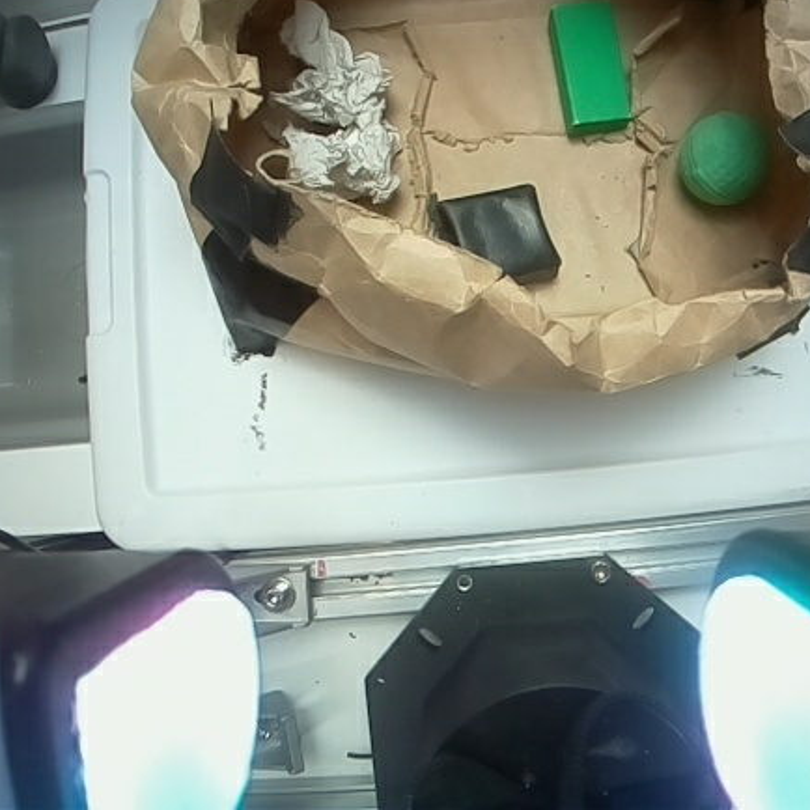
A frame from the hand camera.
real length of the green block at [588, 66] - 2.6 inches
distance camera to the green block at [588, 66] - 11.3 inches
